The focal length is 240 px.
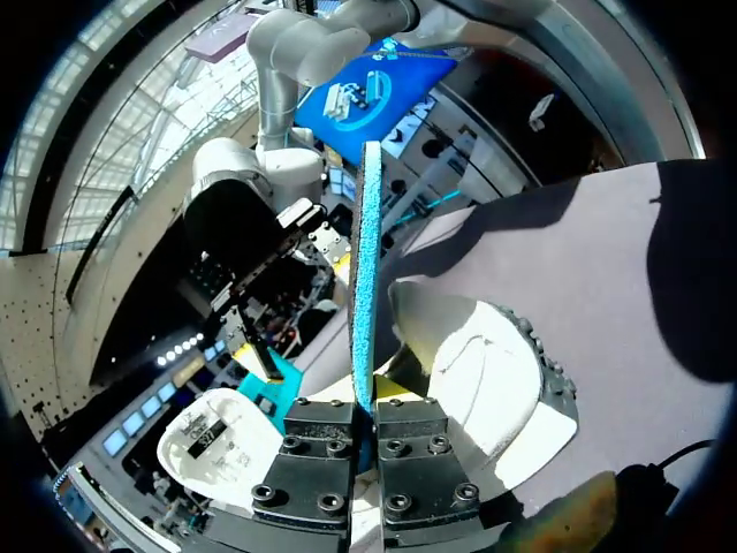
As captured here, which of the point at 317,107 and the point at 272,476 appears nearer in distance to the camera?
the point at 272,476

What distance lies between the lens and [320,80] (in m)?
0.295

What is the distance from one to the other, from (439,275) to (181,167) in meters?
5.595

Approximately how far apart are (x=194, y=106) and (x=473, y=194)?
5057mm

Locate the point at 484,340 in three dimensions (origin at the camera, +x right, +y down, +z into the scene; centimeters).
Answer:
(5.1, 2.5, 9.5)

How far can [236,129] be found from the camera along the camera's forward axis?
397.9 centimetres

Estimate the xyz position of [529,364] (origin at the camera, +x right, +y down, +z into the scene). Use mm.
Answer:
(72, 37, 86)

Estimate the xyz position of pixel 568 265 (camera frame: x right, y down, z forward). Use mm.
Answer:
(178, -15, 160)

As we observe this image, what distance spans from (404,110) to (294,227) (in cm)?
148.3

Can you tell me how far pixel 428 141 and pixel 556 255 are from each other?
3.713m

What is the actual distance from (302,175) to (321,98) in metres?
1.432

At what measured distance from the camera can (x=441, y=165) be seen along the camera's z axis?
2312 millimetres

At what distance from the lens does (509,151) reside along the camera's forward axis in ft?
4.384

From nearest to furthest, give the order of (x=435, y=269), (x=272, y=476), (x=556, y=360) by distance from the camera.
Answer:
1. (x=272, y=476)
2. (x=556, y=360)
3. (x=435, y=269)

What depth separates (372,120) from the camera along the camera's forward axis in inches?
51.06

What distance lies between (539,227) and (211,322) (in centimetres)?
579.6

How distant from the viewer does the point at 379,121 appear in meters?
1.292

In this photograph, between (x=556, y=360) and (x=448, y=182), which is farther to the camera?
(x=448, y=182)

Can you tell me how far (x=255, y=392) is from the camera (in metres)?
0.485

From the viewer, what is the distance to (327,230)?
0.188 meters

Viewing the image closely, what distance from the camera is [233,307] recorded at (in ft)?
0.618

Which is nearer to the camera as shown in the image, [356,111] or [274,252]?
[274,252]

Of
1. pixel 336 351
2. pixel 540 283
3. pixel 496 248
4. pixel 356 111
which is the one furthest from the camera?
pixel 356 111
